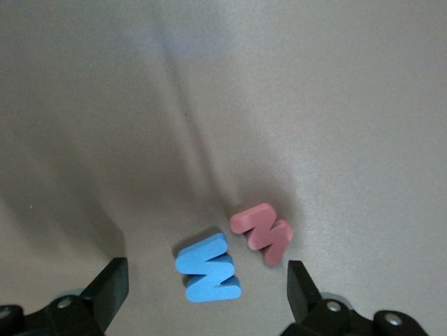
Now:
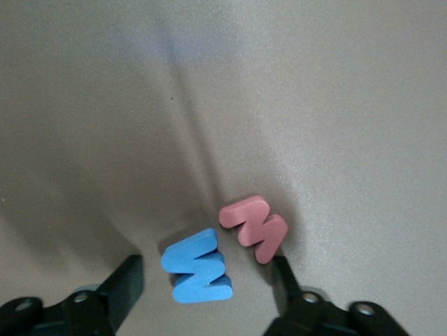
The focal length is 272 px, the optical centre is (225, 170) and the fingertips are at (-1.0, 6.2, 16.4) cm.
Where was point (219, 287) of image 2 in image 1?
[229, 287]
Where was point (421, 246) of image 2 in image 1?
[416, 249]
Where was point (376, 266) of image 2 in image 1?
[374, 268]
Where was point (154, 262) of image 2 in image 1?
[167, 263]
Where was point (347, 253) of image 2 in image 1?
[347, 256]
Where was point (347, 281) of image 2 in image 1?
[347, 282]
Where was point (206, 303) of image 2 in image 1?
[216, 302]
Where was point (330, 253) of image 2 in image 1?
[331, 255]
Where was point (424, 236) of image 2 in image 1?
[418, 240]
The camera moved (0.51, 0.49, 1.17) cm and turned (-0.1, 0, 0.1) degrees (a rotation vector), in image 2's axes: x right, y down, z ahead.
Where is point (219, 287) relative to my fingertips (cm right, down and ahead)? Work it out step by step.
Same point in image 1: (229, 287)
Lens distortion: small
Without the rotation = (229, 287) rotated by (0.1, 0, -0.1) degrees = (229, 286)
Disparity in x = 229 - 219 = 10 px
Pixels from centre = 229 - 225 = 4 px
Depth = (focal length * move right - pixels from centre * move ahead) / disparity = (272 * 0.51 - 4 * 1.17) / 10 = (138.72 - 4.68) / 10 = 134.04 / 10 = 13.4 cm
Right of the camera = (x - centre x) * depth / focal length = (219 - 225) * 13.4 / 272 = -0.3 cm
Down from the camera = (y - centre y) * depth / focal length = (287 - 170) * 13.4 / 272 = 5.8 cm
From the fingertips = (right, down, depth) - fingertips = (-0.3, 5.8, 13.4) - (-1.0, 6.2, 16.4) = (0.7, -0.4, -3.0) cm
Between the fingers? maybe
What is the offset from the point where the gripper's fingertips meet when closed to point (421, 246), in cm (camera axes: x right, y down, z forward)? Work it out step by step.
Same point in image 1: (416, 249)
Lens distortion: small
Without the rotation = (416, 249) rotated by (0.1, 0, -0.1) degrees = (416, 248)
Disparity in x = 416 - 421 = -5 px, too small to triangulate
Depth: about 14.9 cm
Right of the camera: about 10.9 cm
Down from the camera: about 4.2 cm
From the fingertips = (right, down, depth) - fingertips = (10.9, 4.2, 14.9) - (-1.0, 6.2, 16.4) = (11.9, -2.0, -1.5) cm
Between the fingers? no
